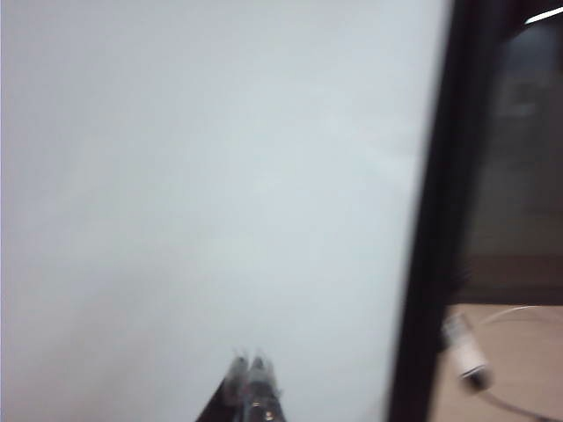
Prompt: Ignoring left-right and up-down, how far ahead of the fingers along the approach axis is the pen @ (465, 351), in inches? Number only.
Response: 5.7

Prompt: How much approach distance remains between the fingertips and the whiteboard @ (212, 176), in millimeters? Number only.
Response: 220

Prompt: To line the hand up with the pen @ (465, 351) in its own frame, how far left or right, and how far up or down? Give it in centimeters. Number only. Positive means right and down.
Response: +14.2, +17.0

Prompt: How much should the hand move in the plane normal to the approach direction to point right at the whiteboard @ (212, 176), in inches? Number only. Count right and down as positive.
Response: -2.1, +2.4

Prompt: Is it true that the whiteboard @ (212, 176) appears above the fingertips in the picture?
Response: yes

